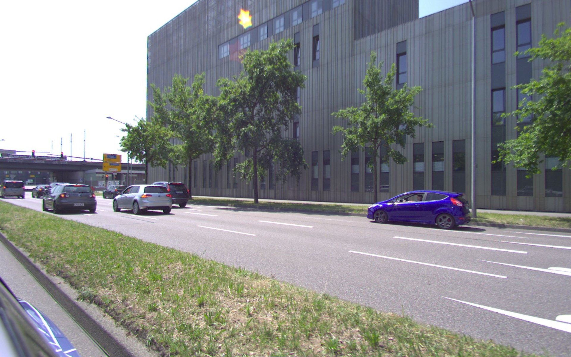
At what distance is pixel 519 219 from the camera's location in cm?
1328

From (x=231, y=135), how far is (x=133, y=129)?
18176 millimetres

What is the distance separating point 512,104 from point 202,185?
33987 millimetres

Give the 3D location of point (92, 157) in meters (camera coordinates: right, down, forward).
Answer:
(-27.76, -2.86, 43.78)

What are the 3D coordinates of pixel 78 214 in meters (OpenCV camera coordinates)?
(-10.08, 1.80, 14.79)

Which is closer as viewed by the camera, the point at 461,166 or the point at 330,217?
the point at 330,217

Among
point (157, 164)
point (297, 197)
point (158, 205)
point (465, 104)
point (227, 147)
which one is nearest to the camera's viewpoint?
point (158, 205)

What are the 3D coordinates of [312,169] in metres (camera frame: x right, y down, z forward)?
(3.04, -0.73, 28.47)

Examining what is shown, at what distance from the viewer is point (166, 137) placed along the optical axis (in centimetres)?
3107

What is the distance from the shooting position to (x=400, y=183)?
2283 centimetres

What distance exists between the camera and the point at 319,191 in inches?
1093

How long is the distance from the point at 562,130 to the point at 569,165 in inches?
205

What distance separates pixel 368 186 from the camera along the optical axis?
967 inches

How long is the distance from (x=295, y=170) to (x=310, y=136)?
19.7 ft

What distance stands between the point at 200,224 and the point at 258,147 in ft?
41.2

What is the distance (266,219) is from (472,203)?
27.3 feet

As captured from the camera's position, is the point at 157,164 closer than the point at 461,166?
No

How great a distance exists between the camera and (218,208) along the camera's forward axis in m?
22.1

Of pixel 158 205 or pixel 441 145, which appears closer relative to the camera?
pixel 158 205

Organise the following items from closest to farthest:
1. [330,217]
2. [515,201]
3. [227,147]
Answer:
1. [330,217]
2. [515,201]
3. [227,147]

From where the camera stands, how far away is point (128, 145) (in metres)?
32.8

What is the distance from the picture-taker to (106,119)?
38.8 metres

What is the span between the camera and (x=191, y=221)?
12.1 metres
